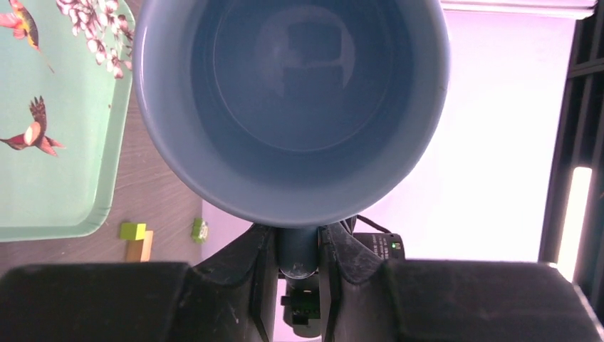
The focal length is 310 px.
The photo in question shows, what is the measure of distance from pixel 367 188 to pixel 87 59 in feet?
1.33

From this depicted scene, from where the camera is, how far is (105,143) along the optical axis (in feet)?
1.33

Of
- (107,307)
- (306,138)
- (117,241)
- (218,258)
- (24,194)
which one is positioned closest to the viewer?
(107,307)

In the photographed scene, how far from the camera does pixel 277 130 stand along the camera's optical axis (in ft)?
0.45

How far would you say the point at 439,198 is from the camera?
0.81m

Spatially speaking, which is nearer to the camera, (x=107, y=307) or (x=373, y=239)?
(x=107, y=307)

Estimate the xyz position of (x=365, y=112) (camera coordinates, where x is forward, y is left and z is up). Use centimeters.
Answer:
(13.0, -2.7, 2.5)

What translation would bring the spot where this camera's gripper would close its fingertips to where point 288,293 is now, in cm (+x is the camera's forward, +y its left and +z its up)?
(19.0, 1.2, -11.6)

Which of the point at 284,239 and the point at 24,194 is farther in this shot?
the point at 24,194

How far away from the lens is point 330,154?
0.13 metres

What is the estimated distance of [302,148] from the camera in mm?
137

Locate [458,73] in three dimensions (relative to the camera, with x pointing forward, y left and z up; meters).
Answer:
(0.781, -0.400, 0.255)

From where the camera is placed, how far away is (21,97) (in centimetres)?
28.5

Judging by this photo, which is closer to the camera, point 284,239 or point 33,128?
point 284,239

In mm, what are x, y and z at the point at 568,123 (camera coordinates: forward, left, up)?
(2065, -1807, 335)

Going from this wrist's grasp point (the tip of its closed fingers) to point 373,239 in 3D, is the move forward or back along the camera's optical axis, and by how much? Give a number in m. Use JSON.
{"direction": "forward", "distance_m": 0.150}

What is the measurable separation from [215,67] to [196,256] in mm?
744

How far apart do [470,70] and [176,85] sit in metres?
0.85

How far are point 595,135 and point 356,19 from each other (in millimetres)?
2533

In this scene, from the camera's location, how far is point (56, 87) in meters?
0.32

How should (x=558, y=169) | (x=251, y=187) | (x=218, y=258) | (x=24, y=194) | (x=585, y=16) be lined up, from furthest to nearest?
(x=558, y=169) > (x=585, y=16) > (x=24, y=194) > (x=251, y=187) > (x=218, y=258)

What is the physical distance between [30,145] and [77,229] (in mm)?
112

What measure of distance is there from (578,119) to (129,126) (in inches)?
102.63

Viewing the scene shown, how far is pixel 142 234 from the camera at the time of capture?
47.7 cm

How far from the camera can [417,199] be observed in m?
0.81

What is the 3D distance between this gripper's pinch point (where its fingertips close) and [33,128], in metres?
0.31

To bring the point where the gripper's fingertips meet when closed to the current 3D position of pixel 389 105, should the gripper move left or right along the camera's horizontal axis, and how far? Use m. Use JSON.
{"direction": "right", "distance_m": 0.036}
